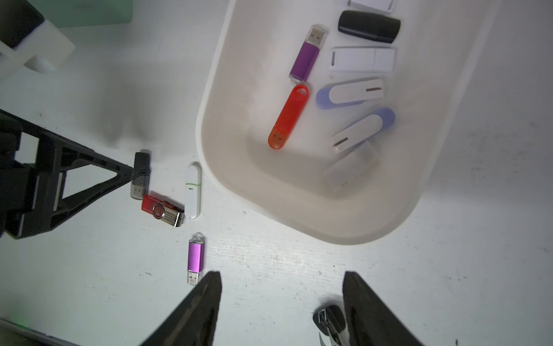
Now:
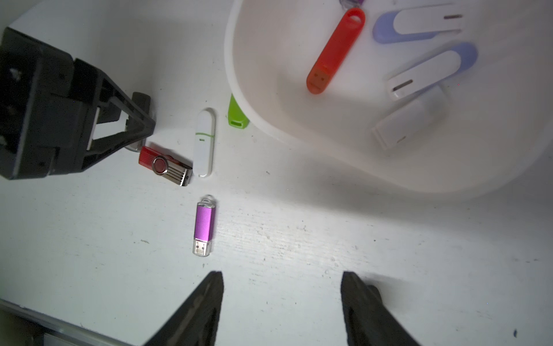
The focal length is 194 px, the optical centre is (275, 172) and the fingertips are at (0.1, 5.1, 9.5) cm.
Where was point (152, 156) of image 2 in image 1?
[152, 203]
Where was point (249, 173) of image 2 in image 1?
[230, 213]
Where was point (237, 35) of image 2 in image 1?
[205, 123]
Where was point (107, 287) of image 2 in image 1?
[118, 314]
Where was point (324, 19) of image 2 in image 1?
[280, 89]
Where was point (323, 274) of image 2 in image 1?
[294, 297]
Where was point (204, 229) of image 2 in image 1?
[195, 262]
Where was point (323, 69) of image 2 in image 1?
[279, 131]
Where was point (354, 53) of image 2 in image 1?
[304, 117]
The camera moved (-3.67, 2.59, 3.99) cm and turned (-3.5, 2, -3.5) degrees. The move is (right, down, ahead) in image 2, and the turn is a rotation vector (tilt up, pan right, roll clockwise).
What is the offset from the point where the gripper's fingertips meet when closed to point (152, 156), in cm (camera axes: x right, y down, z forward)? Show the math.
Match in image 1: (152, 203)
Lens distortion: small, but non-square pixels can throw off triangulation
Depth ≈ 18.4 cm
Right of the camera = (x − centre x) × depth ÷ focal length = (152 − 275) × 18.4 ÷ 194 = -11.7 cm
Down from the camera = (y − centre y) × depth ÷ focal length = (156 − 172) × 18.4 ÷ 194 = -1.5 cm
From the fingertips = (right, down, depth) − fingertips = (-11.7, -1.5, 18.4) − (0.1, 5.1, 9.5) = (-11.8, -6.6, 8.9) cm
Is that point where the fingertips would close? no
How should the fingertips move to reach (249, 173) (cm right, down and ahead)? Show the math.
Match in image 1: (230, 213)
Lens distortion: small
Corrected for the turn = (230, 213) rotated by (3.5, -2, 3.5) degrees = (221, 198)
Parallax in x = 221 − 249 = -28 px
Pixels from centre = 221 − 275 = -54 px
Depth = (focal length × move right − pixels from centre × move ahead) ÷ parallax = (194 × (-3.67) − (-54) × 3.99) ÷ (-28) = (-711.98 − (-215.46)) ÷ (-28) = -496.52 ÷ (-28) = 17.7 cm
Right of the camera = (x − centre x) × depth ÷ focal length = (249 − 275) × 17.7 ÷ 194 = -2.4 cm
Down from the camera = (y − centre y) × depth ÷ focal length = (173 − 172) × 17.7 ÷ 194 = 0.1 cm
From the fingertips = (right, down, depth) − fingertips = (-2.4, 0.1, 17.7) − (0.1, 5.1, 9.5) = (-2.5, -5.0, 8.2) cm
Is that point where the fingertips would close? no
